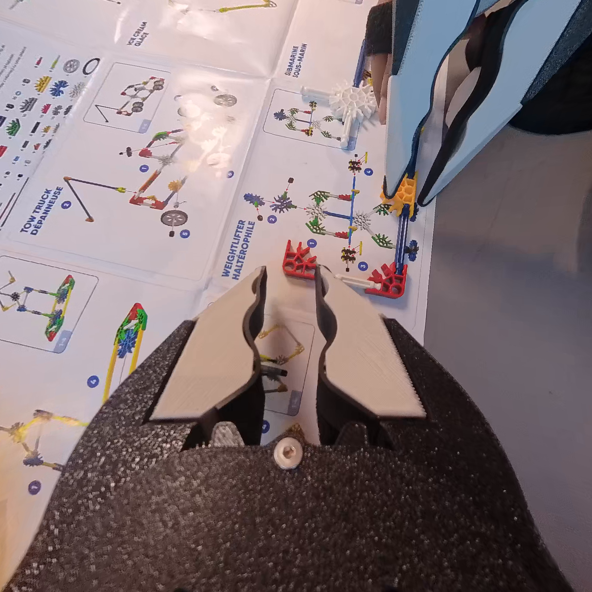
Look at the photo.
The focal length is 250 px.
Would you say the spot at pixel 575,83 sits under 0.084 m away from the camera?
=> No.
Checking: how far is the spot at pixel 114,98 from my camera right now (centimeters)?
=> 20.3 cm.
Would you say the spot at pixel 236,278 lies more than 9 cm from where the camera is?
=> Yes.
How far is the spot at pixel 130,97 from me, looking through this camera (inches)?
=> 8.0 in.
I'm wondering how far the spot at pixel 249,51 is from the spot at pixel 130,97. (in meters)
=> 0.109 m.
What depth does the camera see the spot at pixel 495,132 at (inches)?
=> 5.5 in.
